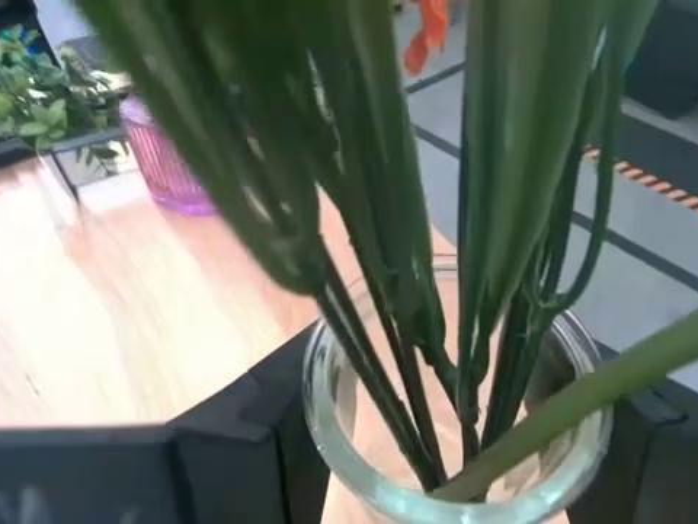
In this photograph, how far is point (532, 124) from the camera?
55 millimetres

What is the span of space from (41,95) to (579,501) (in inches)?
22.38

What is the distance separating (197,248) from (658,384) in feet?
0.892

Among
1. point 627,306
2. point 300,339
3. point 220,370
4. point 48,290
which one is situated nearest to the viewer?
point 300,339

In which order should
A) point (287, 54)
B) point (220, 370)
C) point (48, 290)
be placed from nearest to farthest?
1. point (287, 54)
2. point (220, 370)
3. point (48, 290)

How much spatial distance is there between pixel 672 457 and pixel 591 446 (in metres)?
0.017

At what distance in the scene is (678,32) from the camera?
2162 mm

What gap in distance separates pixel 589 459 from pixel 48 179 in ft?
2.204

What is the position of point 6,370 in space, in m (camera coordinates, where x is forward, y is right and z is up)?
(0.413, -0.284, -0.090)

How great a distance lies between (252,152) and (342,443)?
47 millimetres

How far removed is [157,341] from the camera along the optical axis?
0.251 meters

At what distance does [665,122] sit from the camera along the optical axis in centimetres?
226.5

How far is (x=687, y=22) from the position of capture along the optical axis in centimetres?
211.7

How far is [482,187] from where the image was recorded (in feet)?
0.208

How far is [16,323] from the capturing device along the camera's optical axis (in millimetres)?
446

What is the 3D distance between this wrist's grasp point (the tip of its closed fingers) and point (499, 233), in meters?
0.048

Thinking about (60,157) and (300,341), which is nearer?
(300,341)

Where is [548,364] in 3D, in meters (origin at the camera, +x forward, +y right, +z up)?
(0.083, 0.036, -0.019)

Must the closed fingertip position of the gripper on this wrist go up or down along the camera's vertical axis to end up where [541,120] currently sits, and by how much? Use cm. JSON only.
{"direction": "up", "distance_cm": 3.5}

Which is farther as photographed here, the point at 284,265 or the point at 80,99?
the point at 80,99

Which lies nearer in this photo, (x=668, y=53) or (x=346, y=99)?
(x=346, y=99)

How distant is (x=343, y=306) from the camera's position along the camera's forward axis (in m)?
0.070

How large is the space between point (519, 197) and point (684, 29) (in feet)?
9.363

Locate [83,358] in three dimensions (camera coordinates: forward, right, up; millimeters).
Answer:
(420, -226, -83)

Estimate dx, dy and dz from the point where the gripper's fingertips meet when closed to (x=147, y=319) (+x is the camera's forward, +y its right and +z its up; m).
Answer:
(0.153, -0.126, -0.013)

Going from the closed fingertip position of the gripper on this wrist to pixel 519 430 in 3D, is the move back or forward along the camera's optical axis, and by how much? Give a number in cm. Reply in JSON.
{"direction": "back", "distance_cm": 3.6}

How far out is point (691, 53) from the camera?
7.104 ft
